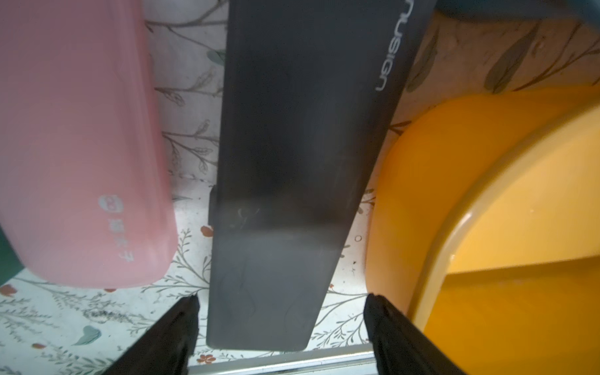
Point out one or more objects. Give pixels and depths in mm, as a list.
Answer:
- pink case [72, 140]: 85 mm
- black pencil case [295, 158]: 92 mm

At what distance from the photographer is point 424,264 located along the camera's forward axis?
79 mm

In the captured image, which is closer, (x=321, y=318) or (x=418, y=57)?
(x=418, y=57)

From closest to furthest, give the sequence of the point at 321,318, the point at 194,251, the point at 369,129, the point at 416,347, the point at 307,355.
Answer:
the point at 416,347, the point at 369,129, the point at 194,251, the point at 321,318, the point at 307,355

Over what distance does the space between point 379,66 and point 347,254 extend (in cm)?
10.6

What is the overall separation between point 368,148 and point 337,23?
4.4 cm

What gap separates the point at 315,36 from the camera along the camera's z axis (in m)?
0.08

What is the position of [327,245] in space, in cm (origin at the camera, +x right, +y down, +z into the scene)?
(1.3, 2.7, 11.3)

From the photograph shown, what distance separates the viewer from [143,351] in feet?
0.21

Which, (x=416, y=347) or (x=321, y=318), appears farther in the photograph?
(x=321, y=318)

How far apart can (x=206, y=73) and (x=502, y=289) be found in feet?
0.80

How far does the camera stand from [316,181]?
97mm

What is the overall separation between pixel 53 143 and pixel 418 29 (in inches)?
5.76

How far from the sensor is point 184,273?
5.58 inches

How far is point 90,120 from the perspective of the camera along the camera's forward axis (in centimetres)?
8.3

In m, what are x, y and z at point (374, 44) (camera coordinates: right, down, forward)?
(0.026, -0.048, 0.079)

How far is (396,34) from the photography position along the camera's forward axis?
0.257ft

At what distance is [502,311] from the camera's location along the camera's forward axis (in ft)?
0.56
